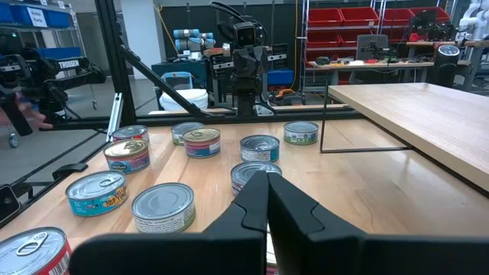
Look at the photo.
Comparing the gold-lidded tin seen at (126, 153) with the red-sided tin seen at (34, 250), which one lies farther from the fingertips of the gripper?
gold-lidded tin

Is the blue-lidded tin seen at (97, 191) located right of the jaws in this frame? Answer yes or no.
No

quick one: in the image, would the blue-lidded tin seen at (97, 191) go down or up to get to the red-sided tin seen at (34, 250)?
down

